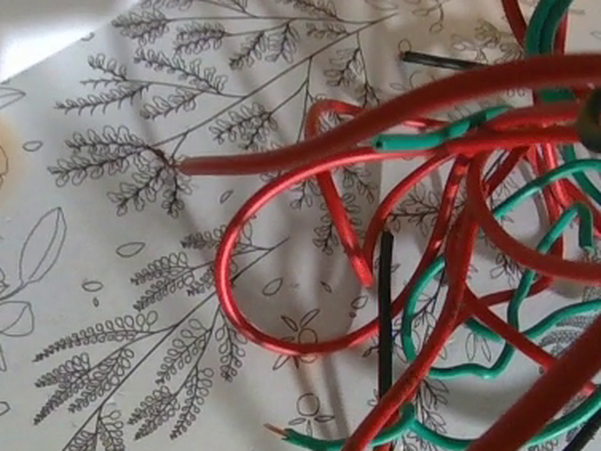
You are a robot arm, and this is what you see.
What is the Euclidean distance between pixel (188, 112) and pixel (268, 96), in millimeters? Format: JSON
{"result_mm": 24}
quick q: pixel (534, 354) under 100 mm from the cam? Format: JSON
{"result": false}
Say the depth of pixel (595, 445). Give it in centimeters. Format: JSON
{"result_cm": 16.8}
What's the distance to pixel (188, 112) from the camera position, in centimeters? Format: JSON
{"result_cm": 17.1}
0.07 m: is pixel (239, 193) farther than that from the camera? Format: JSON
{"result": true}
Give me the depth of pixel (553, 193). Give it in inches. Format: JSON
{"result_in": 7.4}
